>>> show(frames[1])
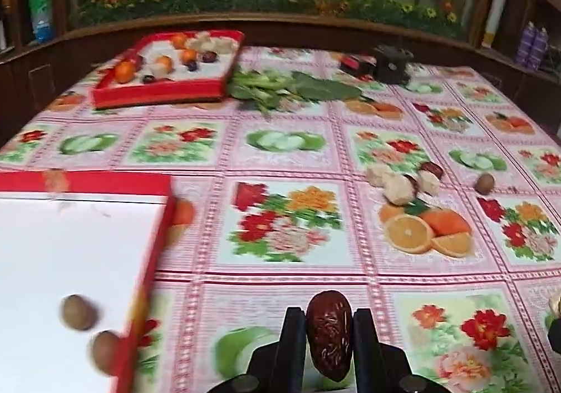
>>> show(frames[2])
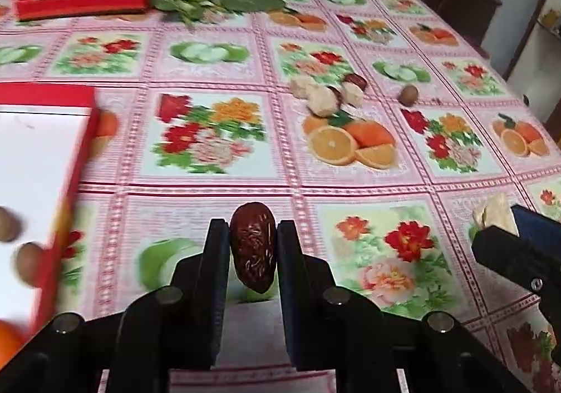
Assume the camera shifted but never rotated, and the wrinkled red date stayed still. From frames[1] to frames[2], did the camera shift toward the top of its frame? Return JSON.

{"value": "no"}

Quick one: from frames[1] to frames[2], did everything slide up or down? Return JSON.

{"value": "up"}

